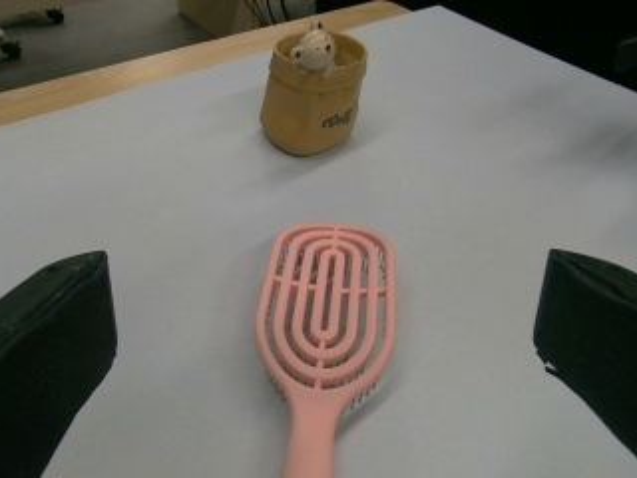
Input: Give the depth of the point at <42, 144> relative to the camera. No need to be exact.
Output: It's roughly 34 cm from the lens.
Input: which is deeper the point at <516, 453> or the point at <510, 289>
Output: The point at <510, 289>, by depth.
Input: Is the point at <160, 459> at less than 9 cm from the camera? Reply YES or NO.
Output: NO
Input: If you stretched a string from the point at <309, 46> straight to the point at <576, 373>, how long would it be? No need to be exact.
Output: Approximately 27 cm.
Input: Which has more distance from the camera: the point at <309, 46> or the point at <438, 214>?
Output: The point at <438, 214>, I'd say.
